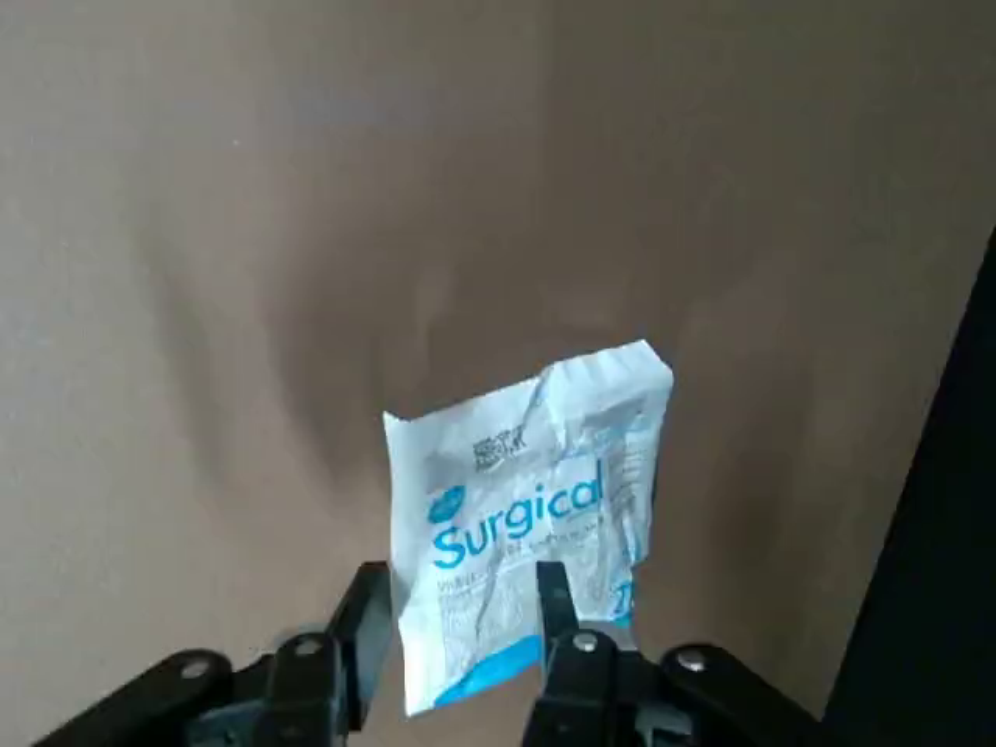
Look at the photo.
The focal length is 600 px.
**In the hand cam, gripper up or down to aim squarely at the white packet?**
up

**Which side would I find the white packet on relative to my fingers, left or right?**
right

